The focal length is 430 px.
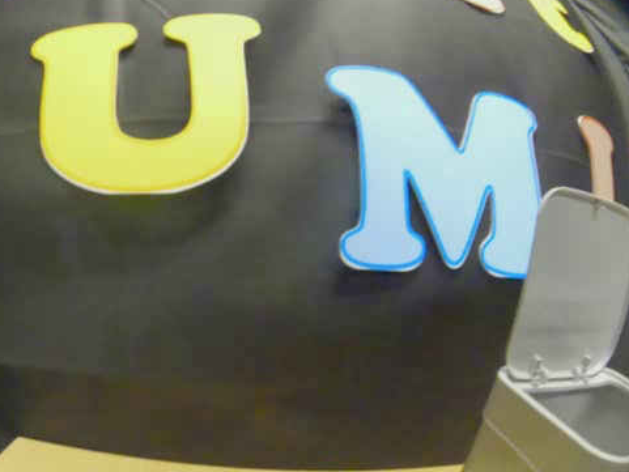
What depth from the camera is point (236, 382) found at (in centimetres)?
55.4

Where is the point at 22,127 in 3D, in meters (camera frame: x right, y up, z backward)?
(-0.427, 0.217, -0.516)

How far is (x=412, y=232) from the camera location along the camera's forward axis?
23.04 inches

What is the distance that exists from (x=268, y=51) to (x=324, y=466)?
742 millimetres

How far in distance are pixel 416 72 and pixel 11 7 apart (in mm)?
743

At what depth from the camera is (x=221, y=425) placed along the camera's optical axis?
55.1 cm

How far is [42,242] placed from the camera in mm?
510

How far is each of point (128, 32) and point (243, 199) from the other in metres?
0.382

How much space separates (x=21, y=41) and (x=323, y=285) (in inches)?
27.31

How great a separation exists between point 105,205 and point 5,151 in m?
0.208

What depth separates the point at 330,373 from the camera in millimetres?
580

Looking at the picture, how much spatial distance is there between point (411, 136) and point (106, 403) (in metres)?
0.645

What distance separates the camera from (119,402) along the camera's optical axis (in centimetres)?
52.4

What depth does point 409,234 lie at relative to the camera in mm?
586

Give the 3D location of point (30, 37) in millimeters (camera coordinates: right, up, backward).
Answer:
(-436, 440, -546)

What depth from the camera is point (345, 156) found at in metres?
0.598

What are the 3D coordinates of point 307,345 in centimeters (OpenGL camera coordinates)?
(-0.3, -17.1, -57.3)

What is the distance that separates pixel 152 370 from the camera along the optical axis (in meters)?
0.533
